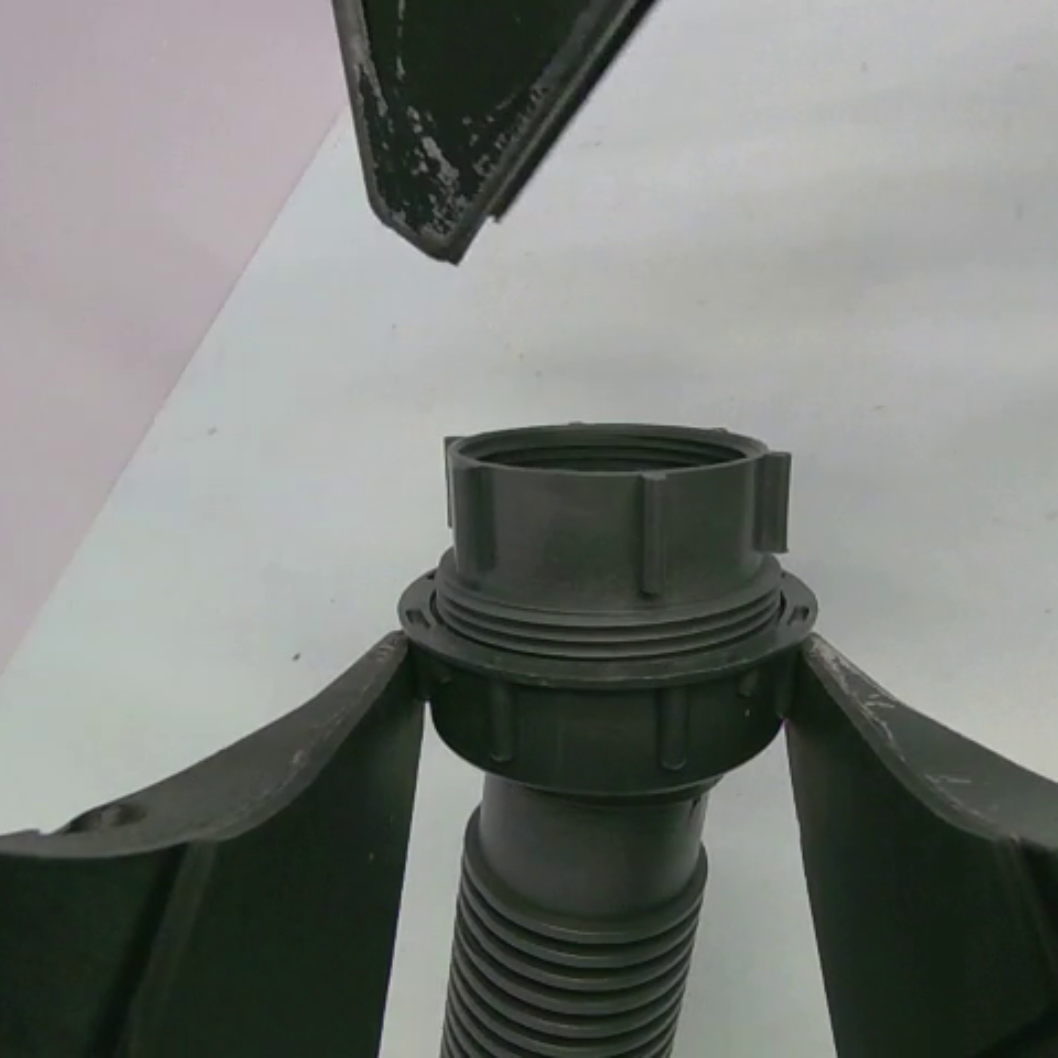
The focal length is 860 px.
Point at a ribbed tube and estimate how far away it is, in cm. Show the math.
Pixel: (547, 986)
Edges: (455, 949), (689, 961)
Size in pixels = sqrt((689 - 455)**2 + (961 - 949)**2) = 234 px
True size ~ 4.0 cm
Depth = focal length * true size / size in pixels = 860 * 4.0 / 234 = 14.7 cm
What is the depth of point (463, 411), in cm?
48.0
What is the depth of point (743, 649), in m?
0.124
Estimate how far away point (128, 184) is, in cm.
56.3
